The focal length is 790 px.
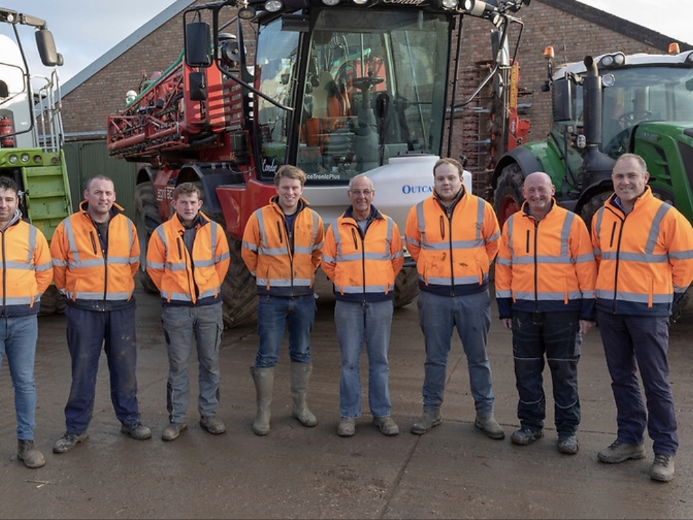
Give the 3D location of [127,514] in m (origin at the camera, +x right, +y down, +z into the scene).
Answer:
(-1.08, 1.26, 3.84)

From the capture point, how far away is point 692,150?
749 centimetres

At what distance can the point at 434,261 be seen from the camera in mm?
4888

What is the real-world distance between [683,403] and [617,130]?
3.79m

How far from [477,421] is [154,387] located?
257 centimetres

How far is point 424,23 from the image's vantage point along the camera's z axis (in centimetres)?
708

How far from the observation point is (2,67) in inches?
368

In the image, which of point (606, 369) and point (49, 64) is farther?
point (49, 64)

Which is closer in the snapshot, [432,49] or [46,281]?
[46,281]

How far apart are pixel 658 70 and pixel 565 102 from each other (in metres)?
1.52

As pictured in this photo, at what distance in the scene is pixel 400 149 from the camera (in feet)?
23.0

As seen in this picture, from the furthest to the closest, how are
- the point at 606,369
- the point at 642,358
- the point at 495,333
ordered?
1. the point at 495,333
2. the point at 606,369
3. the point at 642,358

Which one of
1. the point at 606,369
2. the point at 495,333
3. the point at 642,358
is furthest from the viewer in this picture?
the point at 495,333

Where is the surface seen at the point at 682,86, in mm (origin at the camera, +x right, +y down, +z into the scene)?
(3638, -1884, 8693)

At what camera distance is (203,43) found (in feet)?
20.6

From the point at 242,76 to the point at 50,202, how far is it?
256 cm

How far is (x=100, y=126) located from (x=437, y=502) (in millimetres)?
17059

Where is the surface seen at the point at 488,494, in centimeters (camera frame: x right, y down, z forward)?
(73, 119, 404)

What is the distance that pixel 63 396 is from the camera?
5841 mm

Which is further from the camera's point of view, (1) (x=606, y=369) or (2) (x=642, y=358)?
(1) (x=606, y=369)

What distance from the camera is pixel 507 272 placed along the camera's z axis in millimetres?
4770

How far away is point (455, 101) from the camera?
7.75m

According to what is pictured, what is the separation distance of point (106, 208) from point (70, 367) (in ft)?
8.14
